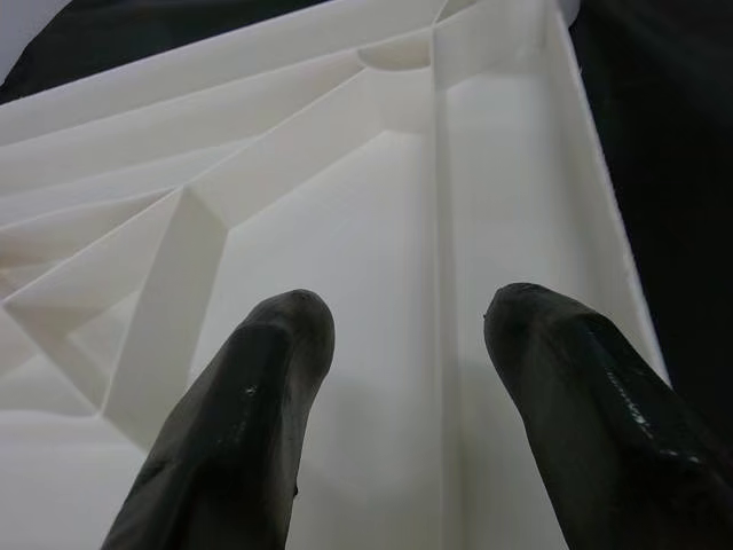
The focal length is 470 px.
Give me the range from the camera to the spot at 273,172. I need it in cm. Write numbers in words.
nineteen centimetres

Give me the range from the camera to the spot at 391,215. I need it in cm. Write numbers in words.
seventeen centimetres

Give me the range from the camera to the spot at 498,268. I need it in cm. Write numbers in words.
fifteen centimetres

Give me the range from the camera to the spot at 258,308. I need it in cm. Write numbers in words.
nine centimetres

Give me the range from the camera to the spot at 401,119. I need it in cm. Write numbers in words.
twenty centimetres

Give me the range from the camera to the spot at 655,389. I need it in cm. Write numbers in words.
six centimetres

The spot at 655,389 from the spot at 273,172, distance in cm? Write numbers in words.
sixteen centimetres

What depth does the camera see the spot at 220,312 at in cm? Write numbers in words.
seventeen centimetres

